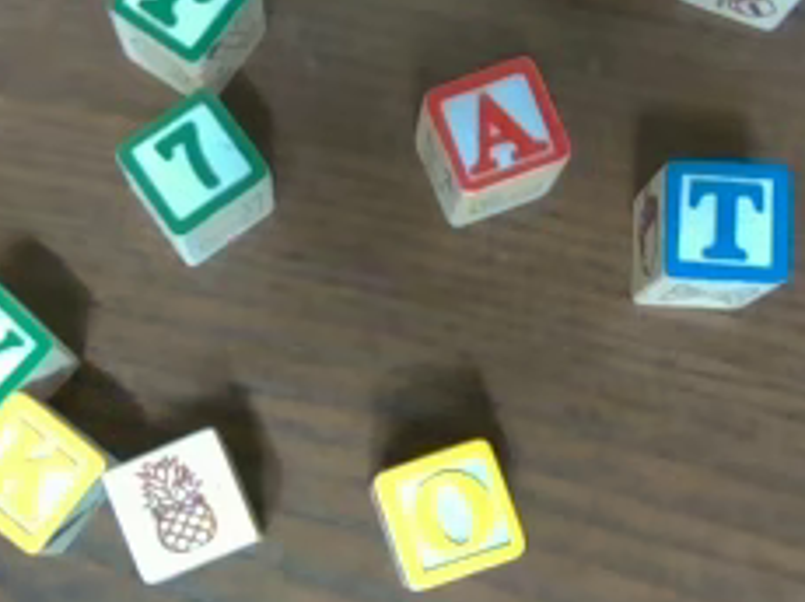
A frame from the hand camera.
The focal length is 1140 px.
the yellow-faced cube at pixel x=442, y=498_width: 31 mm.
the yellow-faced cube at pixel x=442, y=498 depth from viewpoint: 275 mm.
